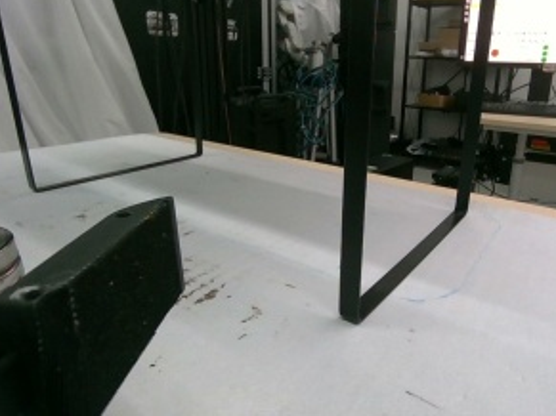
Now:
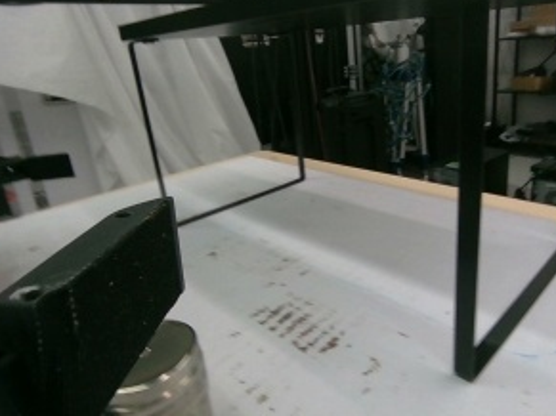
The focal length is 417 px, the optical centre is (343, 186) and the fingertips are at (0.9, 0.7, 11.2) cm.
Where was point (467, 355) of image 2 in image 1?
[352, 300]
